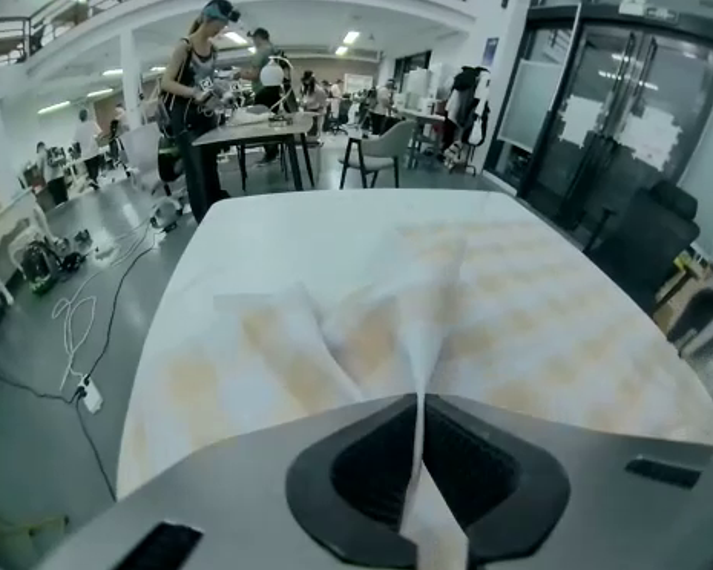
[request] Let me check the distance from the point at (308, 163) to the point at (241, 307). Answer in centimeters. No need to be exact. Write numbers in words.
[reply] Two hundred thirty-nine centimetres.
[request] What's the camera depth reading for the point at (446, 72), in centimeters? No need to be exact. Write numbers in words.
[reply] Two hundred ninety-eight centimetres.
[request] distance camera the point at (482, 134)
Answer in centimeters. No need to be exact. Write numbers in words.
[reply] Two hundred fifty-six centimetres.
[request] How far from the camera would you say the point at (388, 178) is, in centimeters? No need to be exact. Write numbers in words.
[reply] Two hundred sixty-nine centimetres.
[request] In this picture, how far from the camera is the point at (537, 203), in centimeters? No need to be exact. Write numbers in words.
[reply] Two hundred forty-one centimetres.
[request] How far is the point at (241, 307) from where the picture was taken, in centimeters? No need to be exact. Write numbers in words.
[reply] Twenty-five centimetres.
